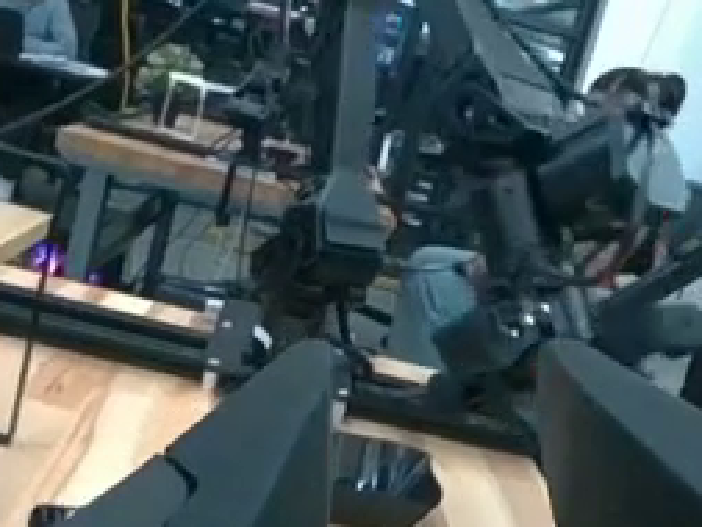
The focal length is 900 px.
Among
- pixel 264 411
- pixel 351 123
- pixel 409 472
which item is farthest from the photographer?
pixel 351 123

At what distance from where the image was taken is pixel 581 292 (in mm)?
537

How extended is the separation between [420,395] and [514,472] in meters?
0.10

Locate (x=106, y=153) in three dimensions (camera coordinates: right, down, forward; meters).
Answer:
(-0.555, -0.251, 2.042)

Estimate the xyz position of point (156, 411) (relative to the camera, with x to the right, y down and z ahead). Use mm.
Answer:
(-143, 109, 667)

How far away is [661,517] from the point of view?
0.07 metres

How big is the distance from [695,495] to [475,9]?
56.9 centimetres

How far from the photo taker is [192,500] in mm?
67

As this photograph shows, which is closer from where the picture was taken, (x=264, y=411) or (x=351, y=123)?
(x=264, y=411)

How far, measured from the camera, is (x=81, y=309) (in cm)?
79.9

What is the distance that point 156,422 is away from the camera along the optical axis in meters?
0.65

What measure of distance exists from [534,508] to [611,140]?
29.2 centimetres

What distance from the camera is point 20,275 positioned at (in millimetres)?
829

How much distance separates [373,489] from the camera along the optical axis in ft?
1.86

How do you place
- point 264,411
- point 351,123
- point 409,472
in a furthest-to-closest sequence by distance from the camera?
point 351,123 → point 409,472 → point 264,411

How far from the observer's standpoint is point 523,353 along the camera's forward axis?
21.85 inches

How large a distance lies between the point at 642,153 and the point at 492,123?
0.301 ft

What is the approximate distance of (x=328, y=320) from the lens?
2.499ft

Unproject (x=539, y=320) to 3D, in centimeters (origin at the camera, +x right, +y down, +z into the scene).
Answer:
(11.2, 3.4, 53.7)

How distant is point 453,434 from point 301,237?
21.4 centimetres

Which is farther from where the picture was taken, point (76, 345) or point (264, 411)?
point (76, 345)

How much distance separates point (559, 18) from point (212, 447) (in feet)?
13.94
